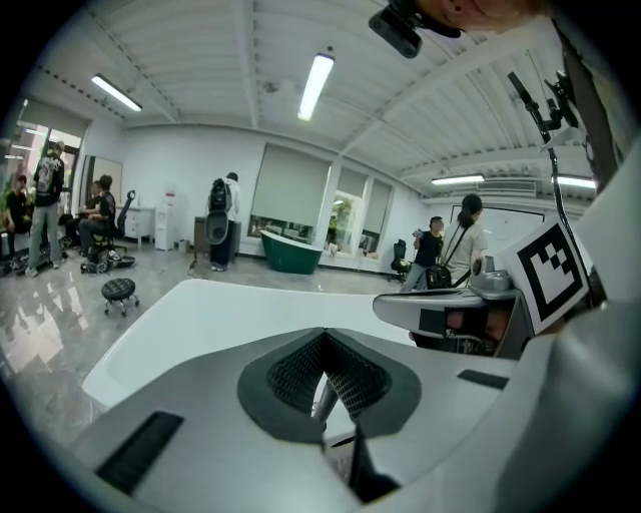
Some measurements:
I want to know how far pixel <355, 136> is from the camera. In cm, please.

246.1 cm or so.

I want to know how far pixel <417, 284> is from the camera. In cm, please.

202.3 cm or so.

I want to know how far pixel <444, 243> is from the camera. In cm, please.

115.2 cm or so.

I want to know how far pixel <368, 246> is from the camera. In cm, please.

416.7 cm or so.

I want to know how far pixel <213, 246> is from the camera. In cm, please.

209.0 cm or so.

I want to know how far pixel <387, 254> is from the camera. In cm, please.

426.4 cm or so.

